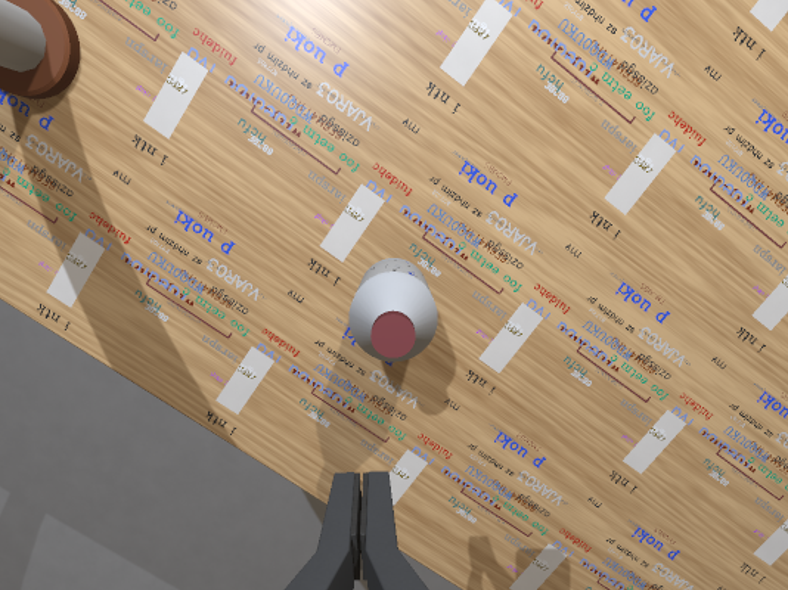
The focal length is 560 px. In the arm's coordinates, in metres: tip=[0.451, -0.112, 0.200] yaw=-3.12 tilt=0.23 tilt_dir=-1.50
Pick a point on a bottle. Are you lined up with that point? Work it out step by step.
Bottle: at (393, 301)
Where the gripper would land: (381, 327)
Gap right in the picture ≈ 0.008 m
Gap up in the picture ≈ 0.012 m
Picture right, in the arm's axes = (cos(yaw), sin(yaw)) = (cos(-3.12), sin(-3.12)) = (-1.000, -0.022)
Picture up, in the arm's axes = (-sin(yaw), cos(yaw)) = (0.022, -1.000)
Move = gap right × picture right + gap up × picture up = 0.008 × (-1.000, -0.022) + 0.012 × (0.022, -1.000) = (-0.008, -0.012) m
New position = tip + move = (0.451, -0.112) + (-0.008, -0.012) = (0.443, -0.124) m
Length of the move = √((-0.008)² + (-0.012)²) = 0.014 m
Lined up (within 0.02 m)? 0.014 < 0.02, so yes
